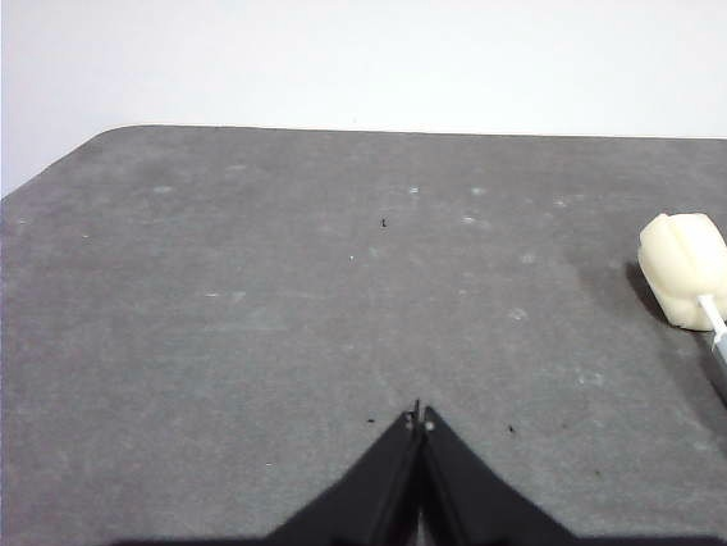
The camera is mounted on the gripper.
The cup brush at [717, 322] is located 11.0 inches from the end effector's fingertips.
